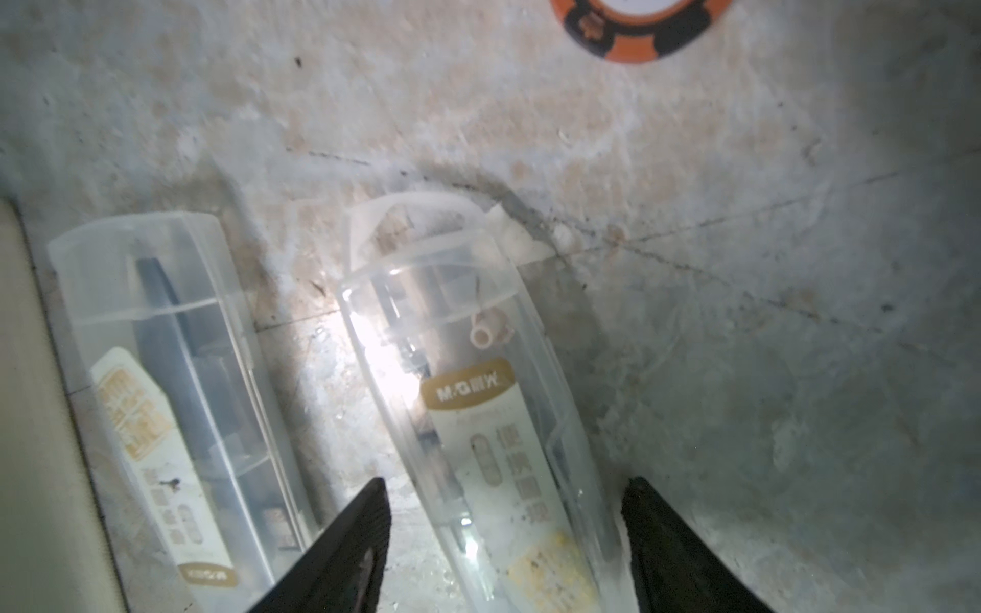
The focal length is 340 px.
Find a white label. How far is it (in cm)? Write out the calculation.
Pixel: (131, 397)
Edges: (113, 348), (207, 585)
Size in pixels = √((207 - 113)² + (585 - 348)²) = 255 px
Actual size ≈ 7.1 cm
Depth = focal length × actual size / size in pixels = 340 × 7.1 / 255 = 9.5 cm
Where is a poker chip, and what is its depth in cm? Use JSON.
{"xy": [625, 30], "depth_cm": 7.3}
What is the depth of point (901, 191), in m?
0.073
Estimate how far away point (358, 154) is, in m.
0.087
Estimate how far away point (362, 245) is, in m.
0.093
